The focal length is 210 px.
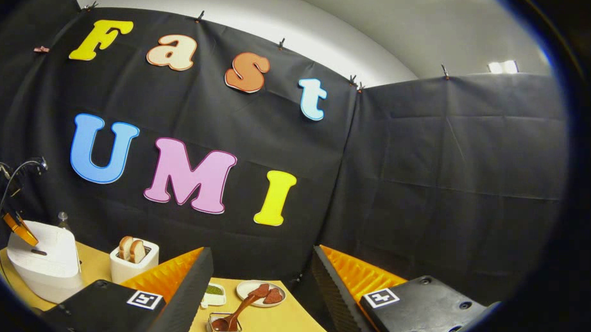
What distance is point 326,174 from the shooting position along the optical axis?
1136 mm

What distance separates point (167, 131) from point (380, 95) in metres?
1.236

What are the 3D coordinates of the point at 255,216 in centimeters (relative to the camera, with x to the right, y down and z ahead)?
(-17.8, 27.0, 92.0)

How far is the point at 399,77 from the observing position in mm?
2032

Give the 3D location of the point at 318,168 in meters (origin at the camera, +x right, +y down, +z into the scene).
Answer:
(0.125, 0.014, 1.109)

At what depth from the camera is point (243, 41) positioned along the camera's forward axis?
91.4cm

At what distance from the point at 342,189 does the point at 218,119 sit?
77.7 cm

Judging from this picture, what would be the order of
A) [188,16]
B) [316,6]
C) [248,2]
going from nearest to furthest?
1. [188,16]
2. [248,2]
3. [316,6]

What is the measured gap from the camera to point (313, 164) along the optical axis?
3.577 ft

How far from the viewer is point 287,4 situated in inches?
49.14

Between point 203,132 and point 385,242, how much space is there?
999 millimetres

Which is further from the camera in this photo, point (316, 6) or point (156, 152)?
point (316, 6)

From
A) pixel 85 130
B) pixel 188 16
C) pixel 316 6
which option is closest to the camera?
pixel 85 130

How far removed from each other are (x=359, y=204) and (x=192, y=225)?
0.815m

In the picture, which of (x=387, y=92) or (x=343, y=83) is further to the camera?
(x=343, y=83)

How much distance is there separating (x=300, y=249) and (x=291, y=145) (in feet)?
2.082

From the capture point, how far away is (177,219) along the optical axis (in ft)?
2.436

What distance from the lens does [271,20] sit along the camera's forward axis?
1130 mm

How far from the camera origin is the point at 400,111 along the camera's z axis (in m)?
1.049

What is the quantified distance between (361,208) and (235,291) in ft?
2.427

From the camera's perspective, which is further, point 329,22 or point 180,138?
point 329,22

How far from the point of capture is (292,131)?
103.5 centimetres

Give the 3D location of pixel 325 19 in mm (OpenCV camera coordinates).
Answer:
(363, -1562, 1486)
